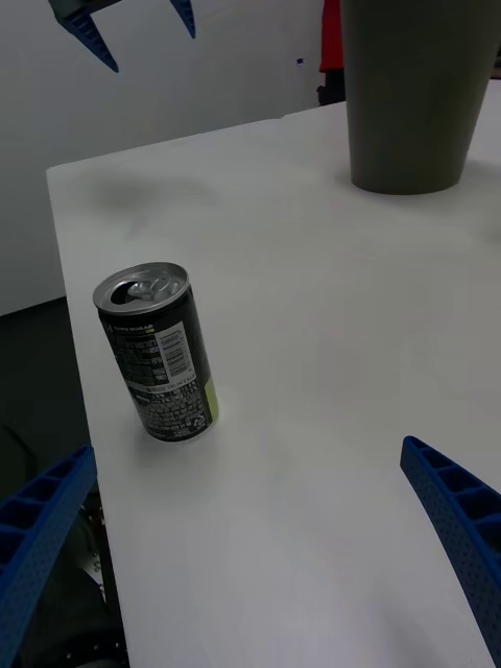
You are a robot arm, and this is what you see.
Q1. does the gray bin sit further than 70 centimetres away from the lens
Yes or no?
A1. no

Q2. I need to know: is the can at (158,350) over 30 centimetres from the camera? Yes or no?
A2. no

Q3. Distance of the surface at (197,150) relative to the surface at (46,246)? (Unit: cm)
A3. 121.6 centimetres

